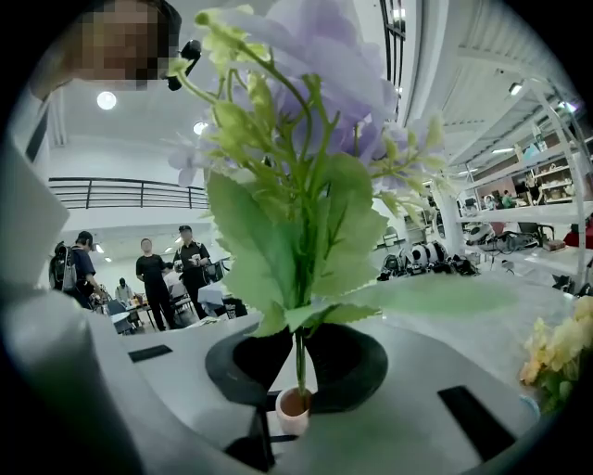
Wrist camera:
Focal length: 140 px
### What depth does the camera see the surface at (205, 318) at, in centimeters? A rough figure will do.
51 centimeters, roughly.

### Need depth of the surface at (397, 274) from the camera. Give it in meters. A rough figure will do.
Depth: 2.03 meters.

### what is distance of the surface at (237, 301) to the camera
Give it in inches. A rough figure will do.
That's 20 inches.

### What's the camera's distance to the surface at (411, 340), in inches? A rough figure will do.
The surface at (411, 340) sits about 8 inches away.

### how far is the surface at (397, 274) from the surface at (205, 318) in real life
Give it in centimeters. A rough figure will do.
approx 255 centimeters

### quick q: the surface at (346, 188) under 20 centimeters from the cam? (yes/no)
yes

